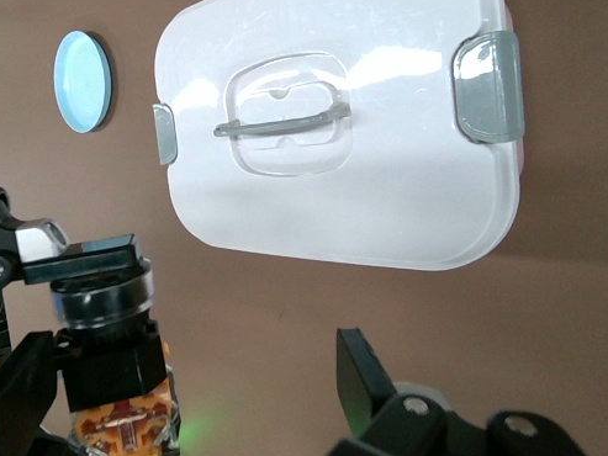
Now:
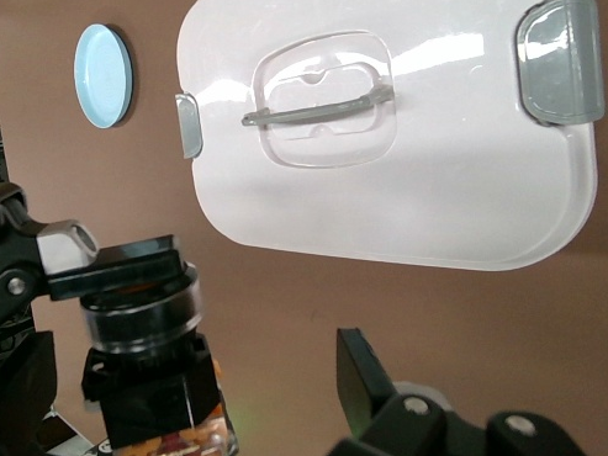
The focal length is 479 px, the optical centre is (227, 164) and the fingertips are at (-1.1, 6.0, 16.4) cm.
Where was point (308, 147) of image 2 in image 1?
[275, 156]
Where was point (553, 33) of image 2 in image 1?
[481, 64]
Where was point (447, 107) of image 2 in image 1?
[395, 124]
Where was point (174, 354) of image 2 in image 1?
[128, 332]
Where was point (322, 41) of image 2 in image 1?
[288, 60]
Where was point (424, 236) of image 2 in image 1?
[375, 238]
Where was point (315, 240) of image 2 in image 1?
[279, 243]
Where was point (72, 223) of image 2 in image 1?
[46, 221]
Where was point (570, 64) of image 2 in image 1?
[495, 91]
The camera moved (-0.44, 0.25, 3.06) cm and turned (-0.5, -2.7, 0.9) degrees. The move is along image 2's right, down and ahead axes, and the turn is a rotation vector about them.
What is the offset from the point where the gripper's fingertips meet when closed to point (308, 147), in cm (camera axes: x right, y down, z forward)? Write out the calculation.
Match in image 1: (275, 156)
Lens distortion: small, but the parallax is too slight for a reliable depth
Depth ≈ 38.1 cm
Right of the camera = (x − centre x) × depth / focal length = (308 − 227) × 38.1 / 479 = 6.4 cm
Down from the camera = (y − centre y) × depth / focal length = (147 − 164) × 38.1 / 479 = -1.4 cm
Offset = (right, down, depth) − fingertips = (6.4, -1.4, 38.1) − (-1.1, 6.0, 16.4) = (7.5, -7.4, 21.7) cm
Between the fingers? no
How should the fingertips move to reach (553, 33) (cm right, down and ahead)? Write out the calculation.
Match in image 1: (481, 64)
Lens distortion: small
Without the rotation = (481, 64) rotated by (0.5, 2.7, -0.9) degrees = (510, 53)
Parallax in x = 510 − 553 = -43 px
Pixels from centre = 510 − 227 = 283 px
Depth = (focal length × move right − pixels from centre × move ahead) / parallax = (479 × (-0.44) − 283 × 3.06) / (-43) = (-210.76 − 865.98) / (-43) = -1076.74 / (-43) = 25.0 cm
Right of the camera ≈ 17.2 cm
Down from the camera ≈ -7.0 cm
Offset = (right, down, depth) − fingertips = (17.2, -7.0, 25.0) − (-1.1, 6.0, 16.4) = (18.3, -13.0, 8.6) cm
Between the fingers? no
